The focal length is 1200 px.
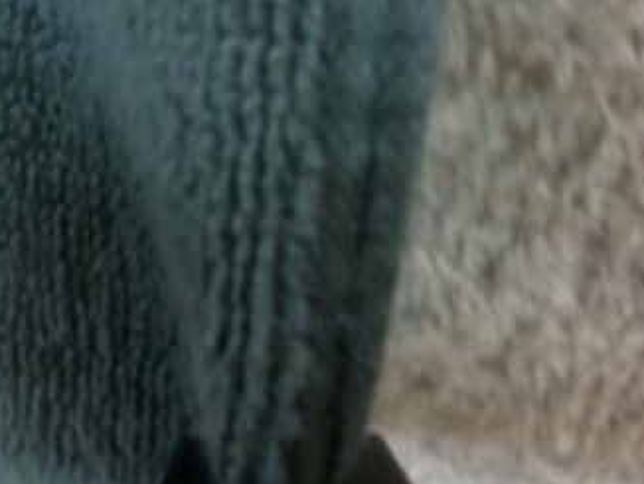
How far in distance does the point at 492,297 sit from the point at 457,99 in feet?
0.088

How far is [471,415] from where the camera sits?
6.08 inches

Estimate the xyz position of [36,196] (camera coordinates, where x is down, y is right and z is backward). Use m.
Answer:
(-0.005, -0.033, -0.139)

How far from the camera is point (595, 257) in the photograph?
14.3 cm

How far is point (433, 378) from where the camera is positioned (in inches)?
6.00

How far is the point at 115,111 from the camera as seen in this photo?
12.9cm

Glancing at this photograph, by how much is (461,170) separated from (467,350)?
2.6cm

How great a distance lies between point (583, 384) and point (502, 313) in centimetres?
1.5

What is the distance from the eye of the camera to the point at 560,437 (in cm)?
15.7

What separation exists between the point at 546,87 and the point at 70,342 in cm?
6.3

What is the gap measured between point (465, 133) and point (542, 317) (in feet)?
0.092

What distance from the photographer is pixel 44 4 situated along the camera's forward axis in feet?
0.417

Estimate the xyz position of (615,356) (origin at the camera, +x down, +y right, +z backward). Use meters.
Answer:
(0.014, 0.035, -0.152)

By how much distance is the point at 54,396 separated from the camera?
0.149 m

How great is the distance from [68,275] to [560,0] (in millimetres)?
64

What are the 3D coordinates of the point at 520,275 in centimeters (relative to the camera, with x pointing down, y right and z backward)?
(0.4, 2.3, -14.5)

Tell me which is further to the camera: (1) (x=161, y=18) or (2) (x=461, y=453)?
(2) (x=461, y=453)

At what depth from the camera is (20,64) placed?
5.16 inches

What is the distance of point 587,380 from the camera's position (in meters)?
0.154
